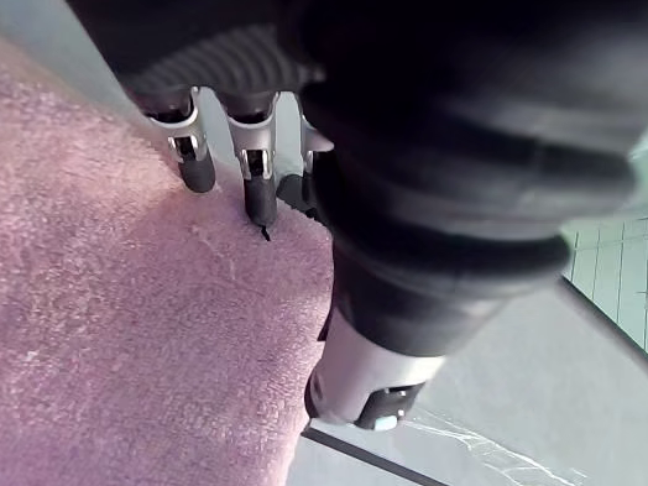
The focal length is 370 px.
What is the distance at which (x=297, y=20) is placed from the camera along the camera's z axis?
60 millimetres

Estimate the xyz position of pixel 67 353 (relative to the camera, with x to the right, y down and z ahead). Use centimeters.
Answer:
(-10.0, 4.3, 14.2)

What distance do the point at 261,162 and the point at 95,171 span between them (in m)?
0.074

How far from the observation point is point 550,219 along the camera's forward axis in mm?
65

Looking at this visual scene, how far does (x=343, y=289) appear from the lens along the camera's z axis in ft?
0.278

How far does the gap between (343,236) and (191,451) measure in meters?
0.130

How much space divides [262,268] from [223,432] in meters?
0.074

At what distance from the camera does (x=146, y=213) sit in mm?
167

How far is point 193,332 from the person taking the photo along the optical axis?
6.39 inches

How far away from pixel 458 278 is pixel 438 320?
0.015m

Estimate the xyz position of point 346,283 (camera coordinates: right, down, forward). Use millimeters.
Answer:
(5, 9, 82)

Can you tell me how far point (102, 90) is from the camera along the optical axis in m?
0.147

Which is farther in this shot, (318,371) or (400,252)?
(318,371)

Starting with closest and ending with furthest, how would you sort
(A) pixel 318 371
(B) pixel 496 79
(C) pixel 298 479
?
(B) pixel 496 79 < (A) pixel 318 371 < (C) pixel 298 479

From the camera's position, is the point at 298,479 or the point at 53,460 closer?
the point at 53,460

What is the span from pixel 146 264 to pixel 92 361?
0.145ft

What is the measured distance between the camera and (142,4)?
69 mm

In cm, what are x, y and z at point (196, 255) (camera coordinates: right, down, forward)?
(-6.0, 0.6, 17.4)

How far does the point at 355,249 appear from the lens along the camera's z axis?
0.071 meters

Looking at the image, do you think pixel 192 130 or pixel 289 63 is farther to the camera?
pixel 192 130

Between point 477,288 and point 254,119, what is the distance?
0.314 feet

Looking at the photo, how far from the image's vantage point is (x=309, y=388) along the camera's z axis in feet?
0.433

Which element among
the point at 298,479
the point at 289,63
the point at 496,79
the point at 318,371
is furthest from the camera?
the point at 298,479
